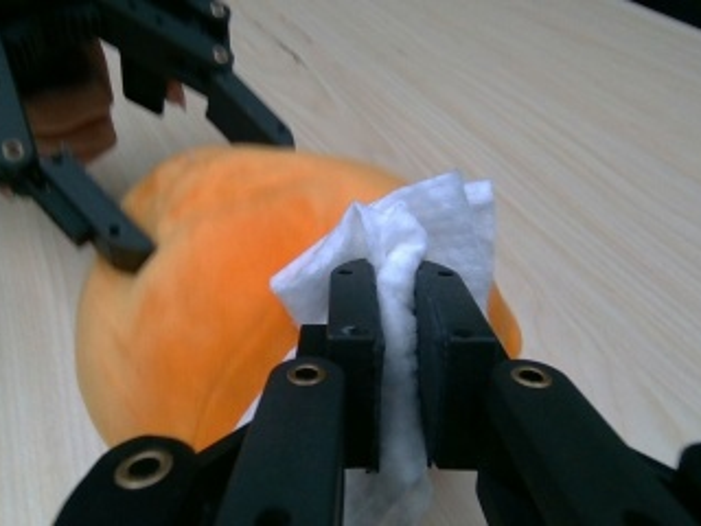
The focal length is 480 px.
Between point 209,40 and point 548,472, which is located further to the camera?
point 209,40

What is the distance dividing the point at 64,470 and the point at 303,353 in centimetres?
14.8

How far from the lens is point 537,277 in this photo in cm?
23.7

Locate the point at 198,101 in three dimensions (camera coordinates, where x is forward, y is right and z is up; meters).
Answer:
(0.338, -0.109, 0.115)

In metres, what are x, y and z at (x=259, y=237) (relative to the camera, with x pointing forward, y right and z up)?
(0.112, -0.021, 0.006)

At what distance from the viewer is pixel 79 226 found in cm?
13.5

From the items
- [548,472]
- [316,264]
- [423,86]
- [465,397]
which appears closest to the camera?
[548,472]

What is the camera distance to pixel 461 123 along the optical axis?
32.5 centimetres

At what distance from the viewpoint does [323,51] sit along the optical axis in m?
0.392

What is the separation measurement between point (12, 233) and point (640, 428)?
12.29 inches

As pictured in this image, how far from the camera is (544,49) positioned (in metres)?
0.401

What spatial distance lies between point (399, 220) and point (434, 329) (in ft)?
0.133

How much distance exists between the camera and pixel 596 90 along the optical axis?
1.172ft

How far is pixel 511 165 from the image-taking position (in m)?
0.296

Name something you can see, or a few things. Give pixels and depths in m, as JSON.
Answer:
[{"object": "white wipe", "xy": [401, 264], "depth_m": 0.102}]

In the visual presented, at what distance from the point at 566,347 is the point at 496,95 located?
212mm

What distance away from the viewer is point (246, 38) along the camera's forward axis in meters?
0.405

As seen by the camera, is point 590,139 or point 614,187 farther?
point 590,139
